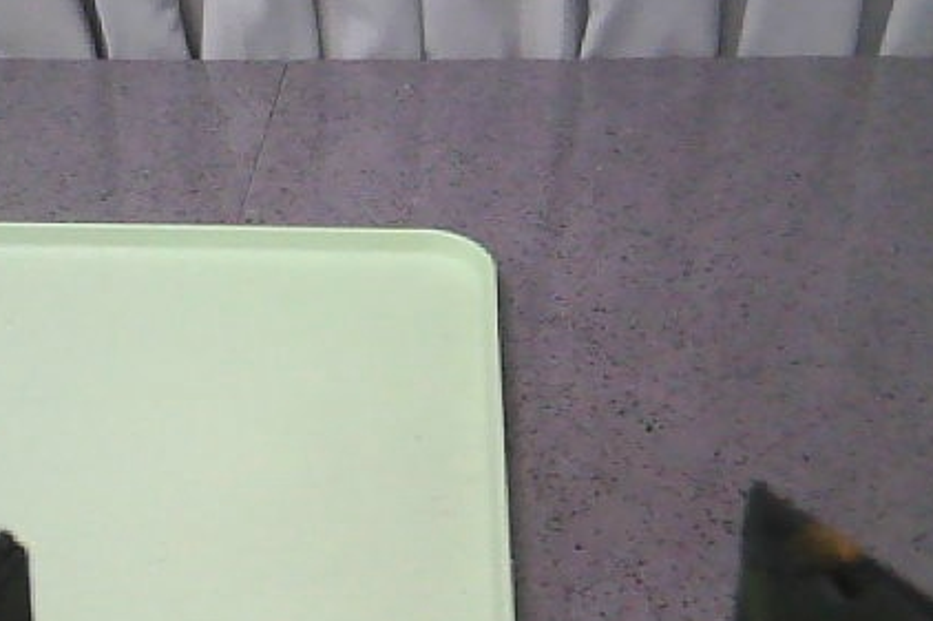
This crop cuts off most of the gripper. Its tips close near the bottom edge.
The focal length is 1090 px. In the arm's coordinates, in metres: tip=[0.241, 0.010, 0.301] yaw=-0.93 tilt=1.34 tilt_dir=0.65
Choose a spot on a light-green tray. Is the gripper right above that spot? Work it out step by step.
Light-green tray: at (231, 429)
Spot straight below the gripper: below the image
Gap right in the image ≈ -0.065 m
Gap up in the image ≈ 0.243 m
Image right, in the arm's axes = (cos(yaw), sin(yaw)) = (cos(-0.93), sin(-0.93)) = (0.598, -0.802)
Image up, in the arm's axes = (-sin(yaw), cos(yaw)) = (0.802, 0.598)
Move = gap right × image right + gap up × image up = -0.065 × (0.598, -0.802) + 0.243 × (0.802, 0.598) = (0.156, 0.197) m
Goal = tip + move = (0.241, 0.010) + (0.156, 0.197) = (0.397, 0.207) m
Length of the move = √(0.156² + 0.197²) = 0.251 m
Lined up (within 0.02 m)? 0.251 ≥ 0.02, so no
